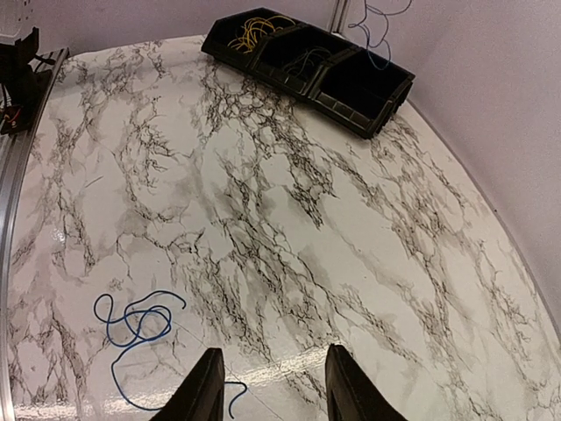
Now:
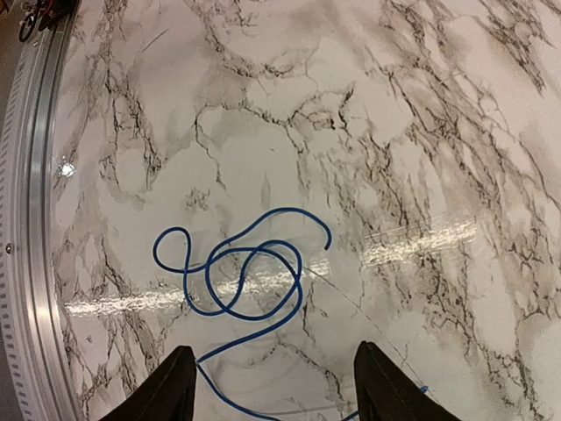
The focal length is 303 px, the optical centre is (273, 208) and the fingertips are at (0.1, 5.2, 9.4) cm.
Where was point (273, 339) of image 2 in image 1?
[156, 360]
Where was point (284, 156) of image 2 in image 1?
[164, 265]
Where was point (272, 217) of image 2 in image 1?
[156, 296]
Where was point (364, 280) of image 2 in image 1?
[204, 328]
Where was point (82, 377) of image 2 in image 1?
[22, 398]
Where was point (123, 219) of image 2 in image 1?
[67, 291]
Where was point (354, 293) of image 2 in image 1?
[199, 335]
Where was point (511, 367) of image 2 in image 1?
[303, 378]
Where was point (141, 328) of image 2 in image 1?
[75, 358]
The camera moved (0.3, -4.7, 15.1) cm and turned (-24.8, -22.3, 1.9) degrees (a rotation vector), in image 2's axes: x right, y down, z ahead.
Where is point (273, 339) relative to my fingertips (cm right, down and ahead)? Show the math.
Same point in image 1: (156, 360)
Lens distortion: too large to triangulate
Estimated depth ≈ 15.1 cm
Right of the camera ≈ 0.0 cm
Down from the camera ≈ 6.9 cm
From the fingertips = (right, down, depth) − fingertips = (0.0, 6.9, 15.1) − (0.1, 5.2, 9.4) = (-0.1, 1.7, 5.7) cm
Would the fingertips close on that exact spot? no
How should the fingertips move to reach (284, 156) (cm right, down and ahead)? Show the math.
Same point in image 1: (164, 265)
Lens distortion: too large to triangulate
Estimated depth ≈ 16.7 cm
Right of the camera = (x − centre x) × depth ÷ focal length = (284 − 273) × 16.7 ÷ 303 = 0.6 cm
Down from the camera = (y − centre y) × depth ÷ focal length = (156 − 208) × 16.7 ÷ 303 = -2.9 cm
From the fingertips = (right, down, depth) − fingertips = (0.6, -2.9, 16.7) − (0.1, 5.2, 9.4) = (0.5, -8.1, 7.3) cm
Would the fingertips close on that exact spot? no
